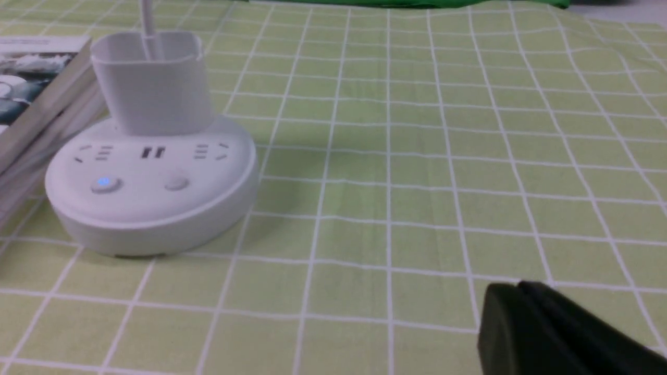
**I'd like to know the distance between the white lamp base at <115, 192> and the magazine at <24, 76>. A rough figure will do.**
Looks like 0.17 m.

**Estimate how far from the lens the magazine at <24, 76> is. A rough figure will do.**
It's 0.38 m away.

